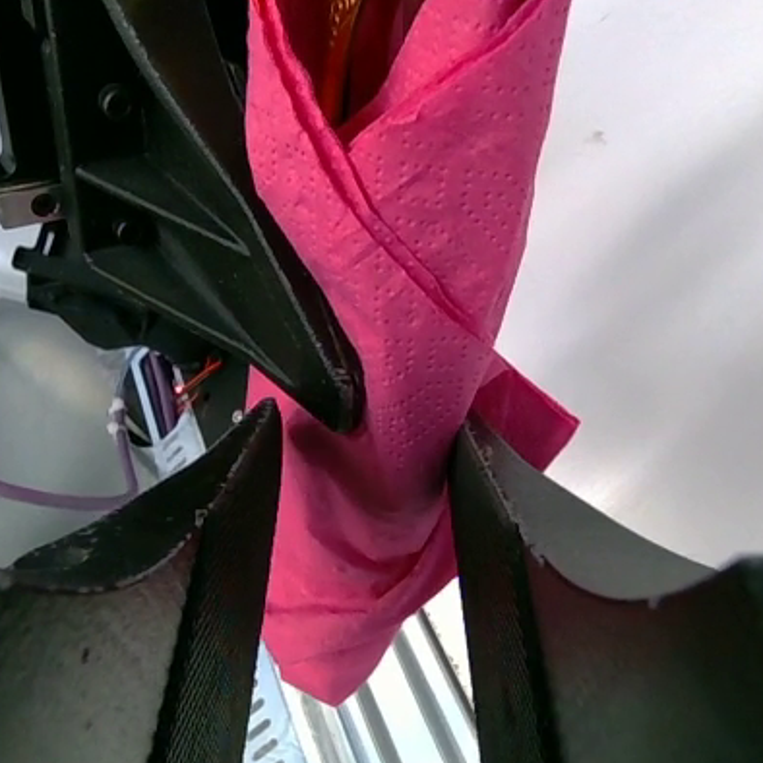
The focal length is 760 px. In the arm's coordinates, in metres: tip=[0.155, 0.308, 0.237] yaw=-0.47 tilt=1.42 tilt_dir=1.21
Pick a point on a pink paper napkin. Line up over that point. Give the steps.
Pink paper napkin: pixel (401, 210)
Going straight down, the gripper lands at: (362, 421)
Offset right in the image ≈ 0.036 m
Offset up in the image ≈ 0.009 m
Image right, in the arm's axes = (cos(yaw), sin(yaw)) = (cos(-0.47), sin(-0.47)) = (0.892, -0.453)
Image up, in the arm's axes = (-sin(yaw), cos(yaw)) = (0.453, 0.892)
Move = offset right × image right + offset up × image up = 0.036 × (0.892, -0.453) + 0.009 × (0.453, 0.892) = (0.036, -0.008) m
Target = tip + move = (0.155, 0.308) + (0.036, -0.008) = (0.191, 0.300) m
Length of the move = √(0.036² + (-0.008)²) = 0.037 m
Already lined up (within 0.02 m)? 0.037 ≥ 0.02, so no
